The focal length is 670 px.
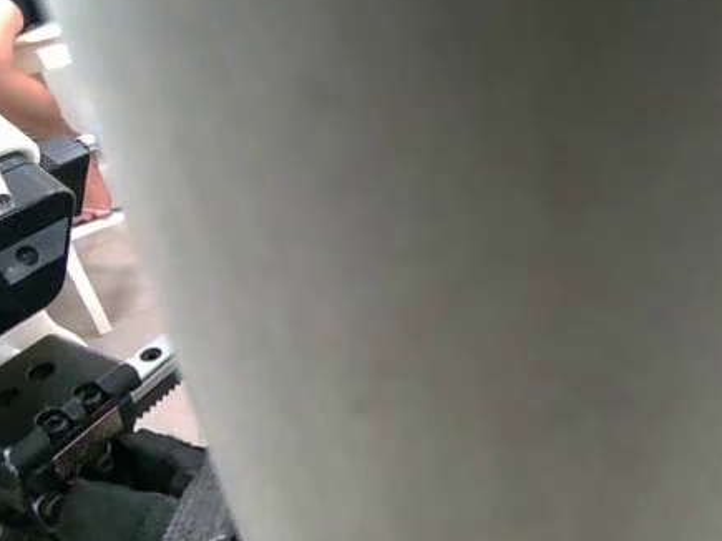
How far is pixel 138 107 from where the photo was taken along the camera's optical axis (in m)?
0.048

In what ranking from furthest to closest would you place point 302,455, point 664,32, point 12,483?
1. point 12,483
2. point 302,455
3. point 664,32

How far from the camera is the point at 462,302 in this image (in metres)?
0.044

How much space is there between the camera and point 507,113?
0.126 ft

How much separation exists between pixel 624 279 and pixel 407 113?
17mm

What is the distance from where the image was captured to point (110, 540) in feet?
0.504

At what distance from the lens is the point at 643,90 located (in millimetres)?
37

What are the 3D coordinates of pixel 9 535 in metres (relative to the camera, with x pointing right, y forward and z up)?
(-0.081, 0.164, -0.061)

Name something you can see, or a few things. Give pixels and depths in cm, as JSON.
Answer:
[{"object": "leg", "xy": [472, 216], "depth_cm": 4.1}]

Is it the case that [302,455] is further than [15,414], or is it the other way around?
[15,414]

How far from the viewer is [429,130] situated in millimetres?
40

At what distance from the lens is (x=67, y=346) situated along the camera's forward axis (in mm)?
172

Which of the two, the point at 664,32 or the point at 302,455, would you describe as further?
the point at 302,455

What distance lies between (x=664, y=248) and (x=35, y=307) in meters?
0.147

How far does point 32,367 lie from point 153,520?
0.046 meters

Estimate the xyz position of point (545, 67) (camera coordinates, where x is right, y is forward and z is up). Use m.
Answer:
(0.010, 0.037, 0.011)

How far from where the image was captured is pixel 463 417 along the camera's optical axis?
4.9 centimetres
